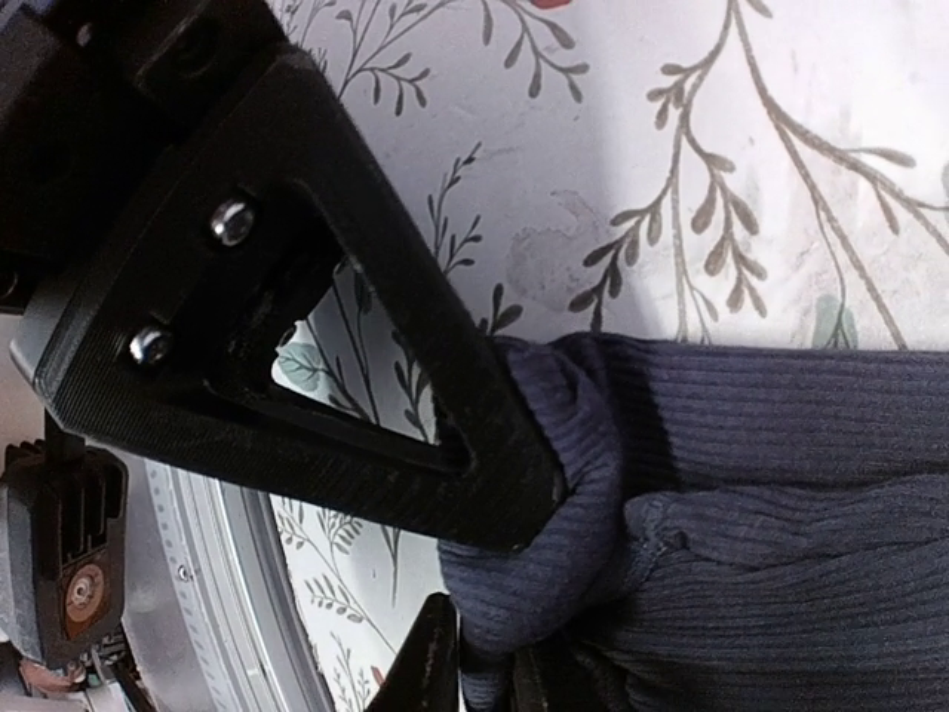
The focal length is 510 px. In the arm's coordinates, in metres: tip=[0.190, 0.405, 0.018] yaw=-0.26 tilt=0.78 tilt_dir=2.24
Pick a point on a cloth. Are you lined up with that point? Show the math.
Cloth: pixel (743, 555)
Where the gripper would land if lowered vertically: (512, 591)
Gap right in the image ≈ 0.048 m
Gap up in the image ≈ 0.020 m
Image right, in the arm's axes = (cos(yaw), sin(yaw)) = (cos(-0.26), sin(-0.26)) = (0.966, -0.257)
Image up, in the arm's axes = (-sin(yaw), cos(yaw)) = (0.257, 0.966)
Move = gap right * image right + gap up * image up = 0.048 * (0.966, -0.257) + 0.020 * (0.257, 0.966) = (0.052, 0.007) m
New position = tip + move = (0.190, 0.405) + (0.052, 0.007) = (0.242, 0.412) m
Distance to move = sqrt(0.052^2 + 0.007^2) = 0.052 m
Lined up (within 0.02 m)? 0.052 >= 0.02, so no
